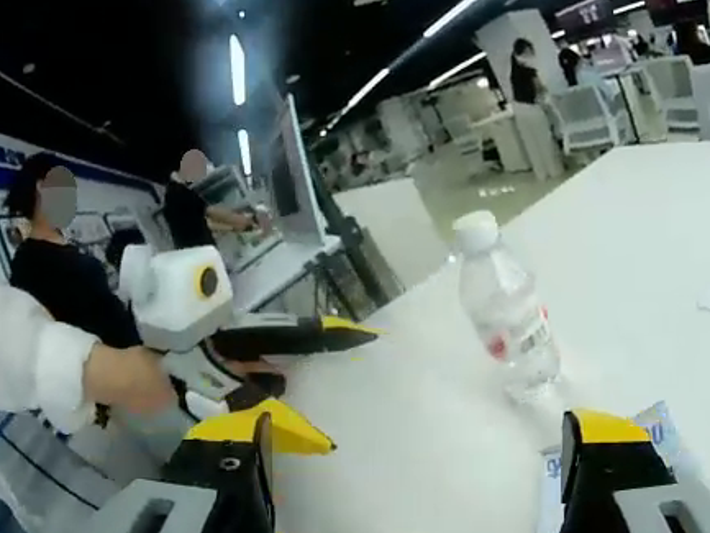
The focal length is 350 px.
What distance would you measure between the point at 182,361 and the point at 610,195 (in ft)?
2.292

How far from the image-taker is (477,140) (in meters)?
4.239

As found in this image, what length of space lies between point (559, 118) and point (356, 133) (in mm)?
3141

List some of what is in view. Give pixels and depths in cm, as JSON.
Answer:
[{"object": "bottle", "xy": [509, 314], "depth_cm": 22.7}]

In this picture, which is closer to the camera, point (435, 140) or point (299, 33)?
point (299, 33)

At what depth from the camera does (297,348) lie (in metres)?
0.285

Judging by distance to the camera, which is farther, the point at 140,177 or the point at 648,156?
the point at 140,177

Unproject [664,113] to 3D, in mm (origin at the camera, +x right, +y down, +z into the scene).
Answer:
(2125, -1093, 1512)

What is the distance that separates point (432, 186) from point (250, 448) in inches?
191.57

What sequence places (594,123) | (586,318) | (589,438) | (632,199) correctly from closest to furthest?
(589,438)
(586,318)
(632,199)
(594,123)

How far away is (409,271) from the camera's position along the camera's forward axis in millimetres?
2044

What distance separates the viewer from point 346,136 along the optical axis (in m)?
4.805

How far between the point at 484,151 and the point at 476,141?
0.232 meters

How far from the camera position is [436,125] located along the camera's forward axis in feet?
15.844

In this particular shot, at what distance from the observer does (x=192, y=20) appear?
90.28 inches

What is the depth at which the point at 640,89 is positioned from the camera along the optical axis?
242.7 centimetres

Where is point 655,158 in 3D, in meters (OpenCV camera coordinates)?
(0.676, -0.252, 0.541)

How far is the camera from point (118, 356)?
0.744ft
